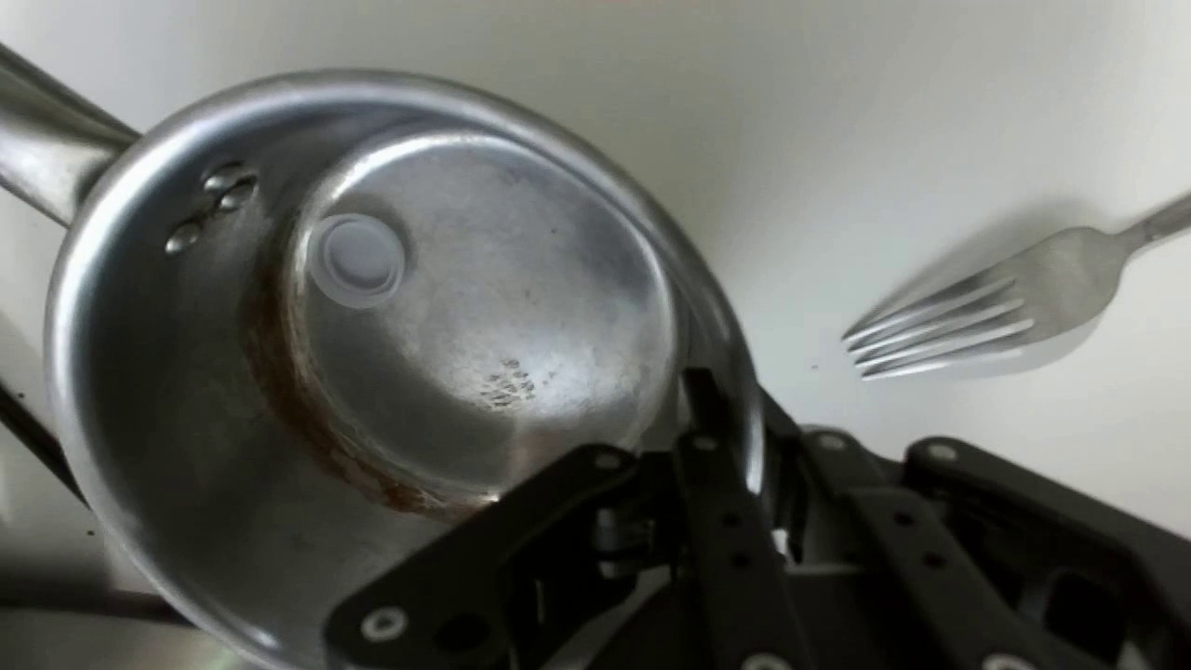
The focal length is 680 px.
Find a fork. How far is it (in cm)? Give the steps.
Location: (1044, 291)
Endpoints: (1011, 256), (1049, 338)
Apparent size = √((1049 − 1011)² + (338 − 256)²) = 90 px
Actual size ≈ 2.7 cm
Depth = focal length × actual size / apparent size = 680 × 2.7 / 90 = 20.4 cm
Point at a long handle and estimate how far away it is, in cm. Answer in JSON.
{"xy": [63, 140], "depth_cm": 13.7}
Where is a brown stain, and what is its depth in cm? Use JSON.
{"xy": [271, 350], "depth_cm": 21.5}
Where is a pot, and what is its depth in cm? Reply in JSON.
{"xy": [386, 301], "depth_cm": 22.1}
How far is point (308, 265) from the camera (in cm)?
21.4
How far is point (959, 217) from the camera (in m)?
0.203
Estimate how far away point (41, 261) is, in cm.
23.8
